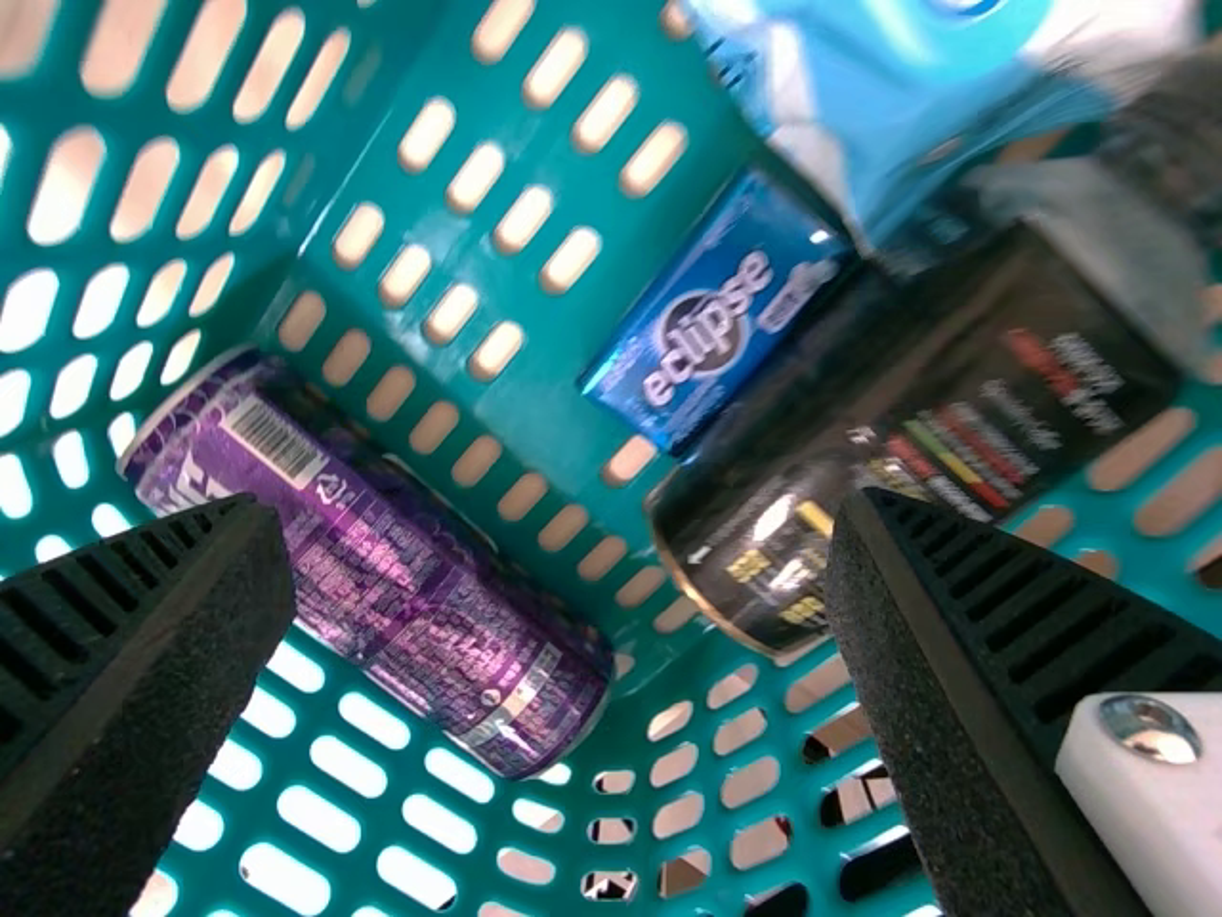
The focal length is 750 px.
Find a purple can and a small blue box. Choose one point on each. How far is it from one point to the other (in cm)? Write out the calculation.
Purple can: pixel (405, 593), depth ≈ 21.1 cm
Small blue box: pixel (711, 319), depth ≈ 20.2 cm
Difference in the image plane ≈ 11.4 cm
Depth difference = 21.1 − 20.2 = 0.9 cm
Straight-line distance = √(difference in the image plane² + depth difference²) = √(11.4² + 0.9²) = 11.4 cm
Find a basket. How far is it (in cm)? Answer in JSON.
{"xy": [426, 195], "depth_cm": 21.7}
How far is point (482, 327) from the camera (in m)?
0.231
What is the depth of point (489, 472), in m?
0.251
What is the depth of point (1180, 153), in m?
0.161
